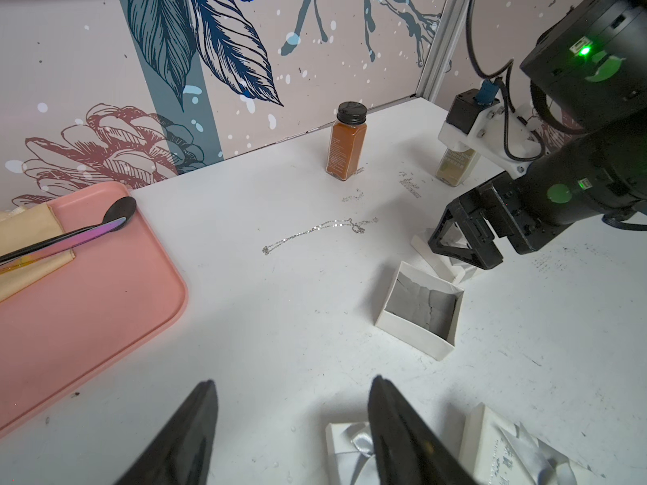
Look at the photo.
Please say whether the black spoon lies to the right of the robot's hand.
No

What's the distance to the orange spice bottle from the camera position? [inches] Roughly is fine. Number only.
16

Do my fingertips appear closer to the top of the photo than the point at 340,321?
No

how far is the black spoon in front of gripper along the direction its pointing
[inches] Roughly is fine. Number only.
11

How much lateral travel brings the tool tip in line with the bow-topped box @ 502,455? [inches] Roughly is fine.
6 right

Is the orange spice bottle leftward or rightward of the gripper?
right

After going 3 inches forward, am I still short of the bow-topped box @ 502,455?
No

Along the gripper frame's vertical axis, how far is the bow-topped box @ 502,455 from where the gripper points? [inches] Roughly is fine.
5 down

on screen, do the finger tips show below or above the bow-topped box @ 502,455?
Above

